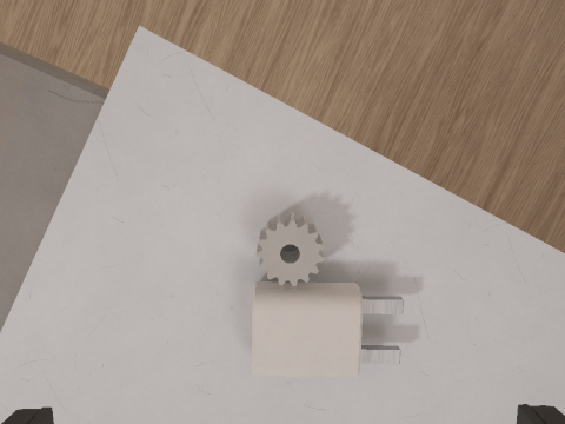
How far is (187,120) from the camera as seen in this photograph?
0.204m

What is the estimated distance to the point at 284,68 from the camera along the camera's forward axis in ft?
3.376

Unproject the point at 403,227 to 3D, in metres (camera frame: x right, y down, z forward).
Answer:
(0.051, 0.007, 0.213)

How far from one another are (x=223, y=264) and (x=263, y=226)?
0.95 inches

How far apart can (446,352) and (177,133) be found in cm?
15.1

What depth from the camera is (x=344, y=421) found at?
0.231 meters

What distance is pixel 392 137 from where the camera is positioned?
1057mm

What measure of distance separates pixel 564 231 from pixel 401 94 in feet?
1.531

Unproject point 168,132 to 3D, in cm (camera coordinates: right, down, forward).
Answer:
(-4.7, -3.3, 20.5)

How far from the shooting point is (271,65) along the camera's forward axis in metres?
1.028

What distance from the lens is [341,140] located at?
0.206m

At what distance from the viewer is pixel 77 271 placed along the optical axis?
0.217 meters

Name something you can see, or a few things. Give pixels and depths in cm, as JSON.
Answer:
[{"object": "plug", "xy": [316, 329], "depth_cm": 20.0}, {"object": "gear", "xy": [293, 259], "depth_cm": 20.3}]

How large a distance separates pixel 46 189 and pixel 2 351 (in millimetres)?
78

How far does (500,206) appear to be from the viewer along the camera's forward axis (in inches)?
42.81
